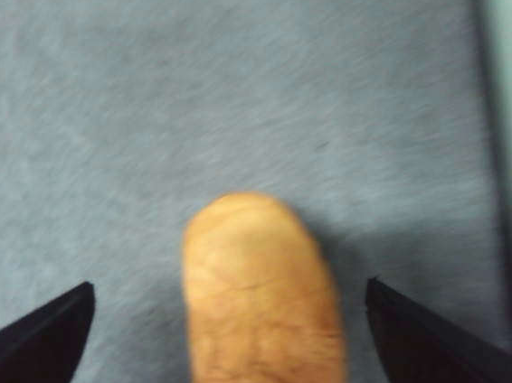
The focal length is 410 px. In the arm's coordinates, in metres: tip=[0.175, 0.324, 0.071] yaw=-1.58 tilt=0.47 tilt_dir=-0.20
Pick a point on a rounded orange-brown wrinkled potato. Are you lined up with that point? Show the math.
Rounded orange-brown wrinkled potato: at (265, 333)
Going straight down, the gripper lands at: (231, 293)
Error right in the picture ≈ 0.010 m
Error up in the picture ≈ -0.012 m
Picture right, in the arm's axes = (cos(yaw), sin(yaw)) = (cos(-1.58), sin(-1.58)) = (-0.009, -1.000)
Picture up, in the arm's axes = (-sin(yaw), cos(yaw)) = (1.000, -0.009)
Move = error right × picture right + error up × picture up = 0.010 × (-0.009, -1.000) + (-0.012) × (1.000, -0.009) = (-0.012, -0.010) m
New position = tip + move = (0.175, 0.324) + (-0.012, -0.010) = (0.163, 0.314) m
Distance to move = √((-0.012)² + (-0.010)²) = 0.016 m
Lined up (within 0.02 m)? 0.016 < 0.02, so yes
